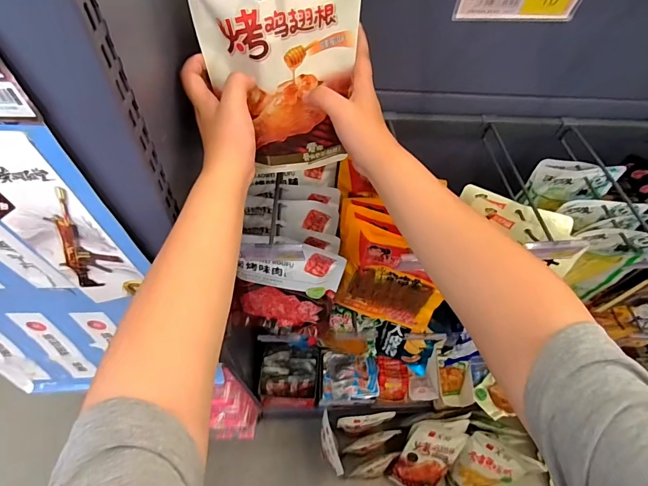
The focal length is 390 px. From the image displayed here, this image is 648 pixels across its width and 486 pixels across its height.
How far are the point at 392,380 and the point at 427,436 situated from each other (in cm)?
18.2

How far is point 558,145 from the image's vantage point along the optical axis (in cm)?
68.4

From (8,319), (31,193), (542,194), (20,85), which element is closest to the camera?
(20,85)

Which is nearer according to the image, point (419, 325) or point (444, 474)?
point (419, 325)

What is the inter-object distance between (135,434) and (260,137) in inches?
13.00

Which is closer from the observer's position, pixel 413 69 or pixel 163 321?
pixel 163 321

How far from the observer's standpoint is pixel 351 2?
0.36 meters

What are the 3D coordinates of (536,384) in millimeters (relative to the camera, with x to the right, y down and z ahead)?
(146, 97, 265)

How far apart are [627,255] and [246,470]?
1.09 meters

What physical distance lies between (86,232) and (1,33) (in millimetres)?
190

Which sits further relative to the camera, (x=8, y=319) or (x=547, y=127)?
(x=547, y=127)

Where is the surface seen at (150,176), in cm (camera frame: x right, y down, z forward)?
(-14.9, -5.7, 33.3)

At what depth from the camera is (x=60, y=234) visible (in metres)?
0.38

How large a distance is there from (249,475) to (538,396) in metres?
1.11

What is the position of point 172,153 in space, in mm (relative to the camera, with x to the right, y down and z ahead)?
(-148, -88, 377)

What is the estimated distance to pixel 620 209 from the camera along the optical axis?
0.61 metres

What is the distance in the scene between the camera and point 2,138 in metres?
0.28

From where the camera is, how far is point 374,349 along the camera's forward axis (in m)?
0.91

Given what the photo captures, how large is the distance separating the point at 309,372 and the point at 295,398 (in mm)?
87

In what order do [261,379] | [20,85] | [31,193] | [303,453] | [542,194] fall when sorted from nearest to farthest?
1. [20,85]
2. [31,193]
3. [542,194]
4. [261,379]
5. [303,453]

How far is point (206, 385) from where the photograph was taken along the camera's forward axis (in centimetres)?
28.1

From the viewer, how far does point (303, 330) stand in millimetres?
724

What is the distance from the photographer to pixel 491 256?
307 mm
